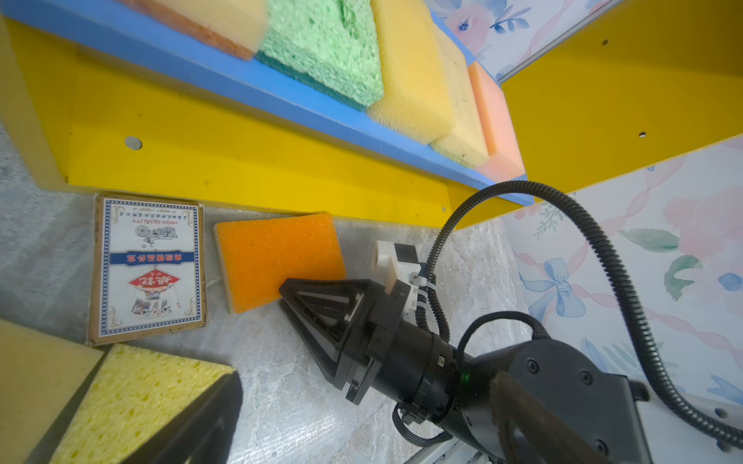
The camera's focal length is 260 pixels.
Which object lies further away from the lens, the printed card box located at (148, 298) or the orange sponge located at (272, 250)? orange sponge
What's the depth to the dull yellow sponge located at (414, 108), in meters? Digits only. 0.17
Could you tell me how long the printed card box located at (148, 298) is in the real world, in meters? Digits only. 0.09
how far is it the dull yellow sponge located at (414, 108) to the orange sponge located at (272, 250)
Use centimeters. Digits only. 16
